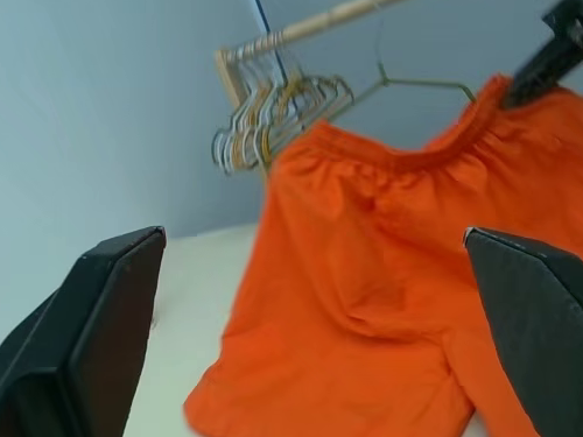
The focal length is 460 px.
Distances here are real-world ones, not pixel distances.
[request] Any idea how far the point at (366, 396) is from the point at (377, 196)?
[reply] I get 16.3 centimeters.
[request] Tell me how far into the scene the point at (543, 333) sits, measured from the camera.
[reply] Depth: 7.9 centimeters.
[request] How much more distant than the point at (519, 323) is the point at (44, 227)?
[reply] Close to 59.1 centimeters.
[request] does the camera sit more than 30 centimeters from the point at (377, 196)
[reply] yes
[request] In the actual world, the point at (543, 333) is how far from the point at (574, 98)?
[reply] I get 37.1 centimeters.
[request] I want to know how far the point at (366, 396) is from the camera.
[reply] Around 36.2 centimeters.
